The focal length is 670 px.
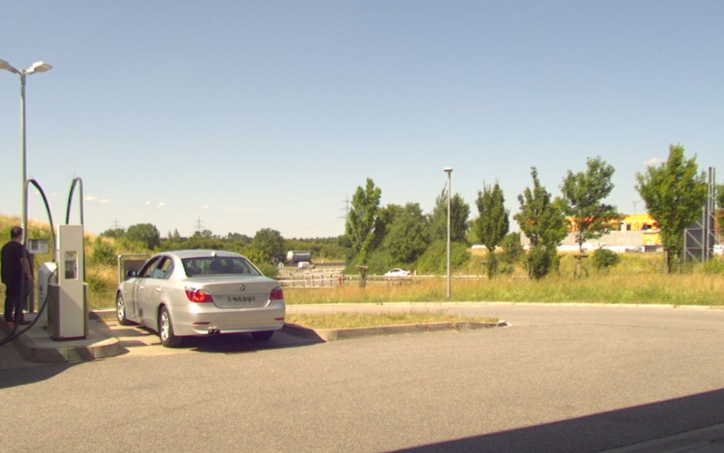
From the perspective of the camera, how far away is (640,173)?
94.8 ft

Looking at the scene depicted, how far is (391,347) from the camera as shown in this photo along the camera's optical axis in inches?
394

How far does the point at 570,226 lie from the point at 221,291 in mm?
26586

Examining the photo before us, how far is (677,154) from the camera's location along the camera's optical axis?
27.7 meters

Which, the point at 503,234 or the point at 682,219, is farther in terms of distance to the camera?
the point at 503,234

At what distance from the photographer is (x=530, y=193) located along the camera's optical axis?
100 feet

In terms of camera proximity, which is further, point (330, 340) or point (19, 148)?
point (19, 148)

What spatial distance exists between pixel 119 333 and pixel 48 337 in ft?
5.34

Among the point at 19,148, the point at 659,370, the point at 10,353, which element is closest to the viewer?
the point at 659,370

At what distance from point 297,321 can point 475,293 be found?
1571cm

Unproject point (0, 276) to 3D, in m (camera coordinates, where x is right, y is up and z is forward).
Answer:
(-6.27, -0.84, 11.22)

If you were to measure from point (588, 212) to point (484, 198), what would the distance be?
5845 millimetres

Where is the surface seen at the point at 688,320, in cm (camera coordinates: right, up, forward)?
(689, -195, 1474)

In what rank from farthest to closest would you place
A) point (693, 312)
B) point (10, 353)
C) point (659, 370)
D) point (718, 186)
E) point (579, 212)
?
point (579, 212) → point (718, 186) → point (693, 312) → point (10, 353) → point (659, 370)

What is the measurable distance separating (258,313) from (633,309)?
1246 cm

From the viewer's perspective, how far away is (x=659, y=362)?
864 centimetres

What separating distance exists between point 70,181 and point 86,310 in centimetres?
256

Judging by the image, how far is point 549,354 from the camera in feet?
31.4

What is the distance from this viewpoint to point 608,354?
9478 millimetres

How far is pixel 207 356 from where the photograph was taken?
9215 mm

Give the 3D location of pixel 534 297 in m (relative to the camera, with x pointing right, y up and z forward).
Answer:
(6.06, -2.46, 24.22)

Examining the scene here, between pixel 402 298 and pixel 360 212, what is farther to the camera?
pixel 360 212

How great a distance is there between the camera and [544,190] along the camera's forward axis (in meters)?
30.4
